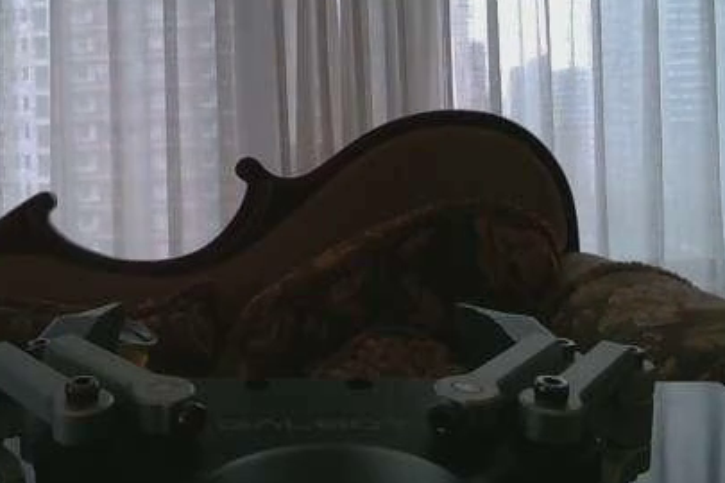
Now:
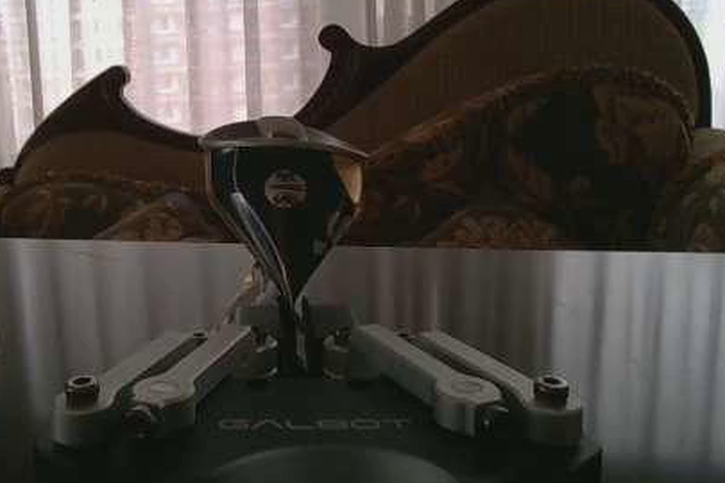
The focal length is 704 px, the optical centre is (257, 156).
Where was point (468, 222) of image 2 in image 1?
[369, 343]
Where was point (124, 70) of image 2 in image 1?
[52, 197]
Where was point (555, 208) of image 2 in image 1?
[447, 328]
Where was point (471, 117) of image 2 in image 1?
[371, 245]
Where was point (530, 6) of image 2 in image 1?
[421, 145]
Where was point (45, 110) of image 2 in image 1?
out of view
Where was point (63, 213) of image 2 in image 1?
out of view
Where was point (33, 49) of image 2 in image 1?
out of view
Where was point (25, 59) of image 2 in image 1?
out of view
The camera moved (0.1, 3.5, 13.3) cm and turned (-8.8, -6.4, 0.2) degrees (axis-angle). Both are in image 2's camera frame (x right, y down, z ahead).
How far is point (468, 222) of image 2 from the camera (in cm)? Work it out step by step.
Same point in image 1: (369, 343)
Lens distortion: small
With the camera's turn undone = (369, 343) rotated by (8.8, 6.4, -0.2) degrees = (448, 233)
Parallax in x = 448 - 468 = -20 px
Pixels from centre = 448 - 257 = 191 px
Depth = (focal length * move right - pixels from centre * move ahead) / parallax = (704 * 0.1 - 191 * 13.3) / (-20) = (70.4 - 2540.3) / (-20) = -2469.9 / (-20) = 123.5 cm
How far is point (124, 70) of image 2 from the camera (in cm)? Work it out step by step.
Same point in image 1: (52, 197)
Lens distortion: small
With the camera's turn undone = (52, 197) rotated by (8.8, 6.4, -0.2) degrees = (135, 89)
Parallax in y = 89 - 70 = 19 px
Pixels from centre = 89 - 156 = -67 px
Depth = (focal length * move down - pixels from centre * move ahead) / parallax = (704 * 3.5 - (-67) * 13.3) / 19 = (2464 - (-891.1)) / 19 = 3355.1 / 19 = 176.6 cm
